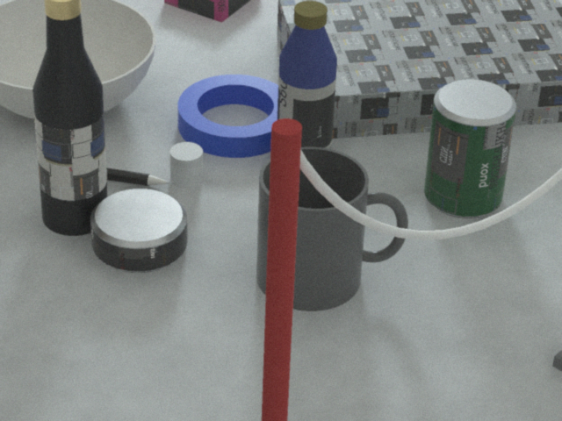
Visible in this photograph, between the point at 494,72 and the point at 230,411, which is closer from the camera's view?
the point at 230,411

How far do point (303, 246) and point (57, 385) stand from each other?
9.03 inches

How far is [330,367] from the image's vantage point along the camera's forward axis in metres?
1.262

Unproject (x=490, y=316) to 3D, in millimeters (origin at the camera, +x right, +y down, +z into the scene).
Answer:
(179, 90, 1319)

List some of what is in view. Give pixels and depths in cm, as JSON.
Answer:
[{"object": "cylinder", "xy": [186, 165], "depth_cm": 143.7}]

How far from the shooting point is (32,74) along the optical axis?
1.592 meters

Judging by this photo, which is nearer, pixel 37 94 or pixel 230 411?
pixel 230 411

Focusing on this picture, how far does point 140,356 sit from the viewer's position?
126.4 centimetres

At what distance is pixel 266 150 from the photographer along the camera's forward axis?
1501mm

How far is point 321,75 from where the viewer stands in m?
1.403

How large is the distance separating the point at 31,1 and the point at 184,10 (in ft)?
0.640

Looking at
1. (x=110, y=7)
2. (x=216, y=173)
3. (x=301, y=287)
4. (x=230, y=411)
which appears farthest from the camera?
(x=110, y=7)

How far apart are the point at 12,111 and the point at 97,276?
27.8 centimetres

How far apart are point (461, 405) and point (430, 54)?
0.458 meters

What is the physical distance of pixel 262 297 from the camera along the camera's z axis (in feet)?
4.360

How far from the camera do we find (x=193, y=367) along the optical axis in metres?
1.256

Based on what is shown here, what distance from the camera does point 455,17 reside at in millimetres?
1627

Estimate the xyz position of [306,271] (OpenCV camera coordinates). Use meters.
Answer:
(0.021, 0.051, 1.291)
